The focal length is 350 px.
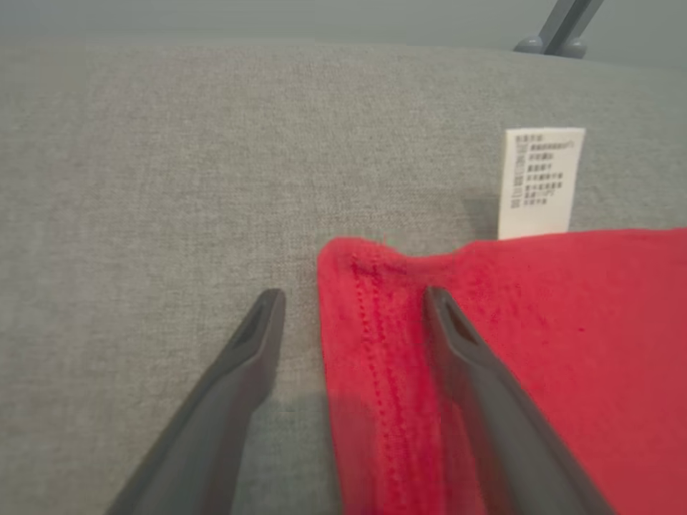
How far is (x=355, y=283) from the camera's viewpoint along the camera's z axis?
10.5cm

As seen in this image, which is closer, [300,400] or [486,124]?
[300,400]

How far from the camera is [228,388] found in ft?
0.237

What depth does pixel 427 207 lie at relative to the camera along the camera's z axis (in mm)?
129

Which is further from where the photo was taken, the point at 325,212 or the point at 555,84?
the point at 555,84

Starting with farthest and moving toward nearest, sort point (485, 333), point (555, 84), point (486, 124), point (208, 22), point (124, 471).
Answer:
point (208, 22) → point (555, 84) → point (486, 124) → point (485, 333) → point (124, 471)

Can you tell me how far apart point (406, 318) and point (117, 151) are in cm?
11.7

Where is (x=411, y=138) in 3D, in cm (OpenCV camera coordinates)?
(2.9, -5.0, 14.8)

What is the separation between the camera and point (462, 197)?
13.3 cm

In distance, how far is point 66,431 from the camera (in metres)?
0.080

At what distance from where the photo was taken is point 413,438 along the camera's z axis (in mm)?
85

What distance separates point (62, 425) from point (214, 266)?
0.173ft

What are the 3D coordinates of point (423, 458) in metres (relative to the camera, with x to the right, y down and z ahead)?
(0.020, 0.049, 0.082)

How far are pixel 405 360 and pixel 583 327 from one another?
5.9cm

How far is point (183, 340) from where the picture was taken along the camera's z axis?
94mm

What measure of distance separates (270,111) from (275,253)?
70 millimetres

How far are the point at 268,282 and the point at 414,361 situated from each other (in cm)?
4.8

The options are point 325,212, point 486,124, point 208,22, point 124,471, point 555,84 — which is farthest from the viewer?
point 208,22

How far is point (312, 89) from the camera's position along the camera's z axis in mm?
159

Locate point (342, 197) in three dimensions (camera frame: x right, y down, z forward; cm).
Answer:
(0.0, -2.2, 12.6)

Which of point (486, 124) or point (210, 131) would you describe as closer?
point (210, 131)

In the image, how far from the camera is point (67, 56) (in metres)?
0.158

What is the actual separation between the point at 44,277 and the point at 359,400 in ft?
0.313
